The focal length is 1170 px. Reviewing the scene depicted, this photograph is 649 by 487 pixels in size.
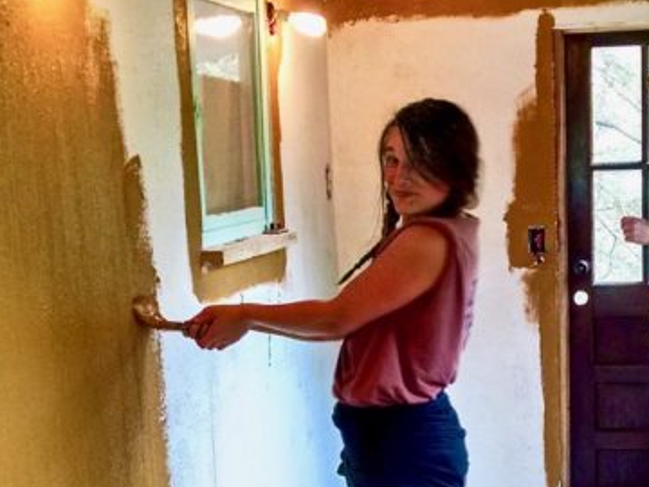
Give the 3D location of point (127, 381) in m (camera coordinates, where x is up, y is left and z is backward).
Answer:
(-0.30, 0.43, -2.62)

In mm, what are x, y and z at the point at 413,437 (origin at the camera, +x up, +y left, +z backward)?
(-387, -177, -2315)

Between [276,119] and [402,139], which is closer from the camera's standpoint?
[402,139]

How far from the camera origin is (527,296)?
4.17 meters

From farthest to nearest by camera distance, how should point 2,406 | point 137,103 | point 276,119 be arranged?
point 276,119, point 137,103, point 2,406

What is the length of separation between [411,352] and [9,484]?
78 cm

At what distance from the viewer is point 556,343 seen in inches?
163

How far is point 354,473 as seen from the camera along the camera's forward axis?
238cm

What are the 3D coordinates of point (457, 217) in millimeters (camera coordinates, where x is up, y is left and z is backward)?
(53, -264, -2325)

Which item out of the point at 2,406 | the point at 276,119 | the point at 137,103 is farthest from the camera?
the point at 276,119

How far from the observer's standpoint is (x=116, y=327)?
8.46ft

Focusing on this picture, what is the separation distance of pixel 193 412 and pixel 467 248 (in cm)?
102

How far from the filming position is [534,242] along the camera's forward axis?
4.13m

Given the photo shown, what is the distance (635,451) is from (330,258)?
134 cm

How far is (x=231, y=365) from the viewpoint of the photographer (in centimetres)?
327

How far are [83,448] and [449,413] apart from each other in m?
0.74

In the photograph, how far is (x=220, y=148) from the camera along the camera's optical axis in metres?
3.28

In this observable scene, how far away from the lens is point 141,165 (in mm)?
2729

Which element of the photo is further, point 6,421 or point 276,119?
point 276,119

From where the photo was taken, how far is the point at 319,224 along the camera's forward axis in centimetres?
416

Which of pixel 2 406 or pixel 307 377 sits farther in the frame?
pixel 307 377

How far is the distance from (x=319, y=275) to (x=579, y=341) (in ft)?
3.24

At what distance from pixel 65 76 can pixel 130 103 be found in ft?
0.98
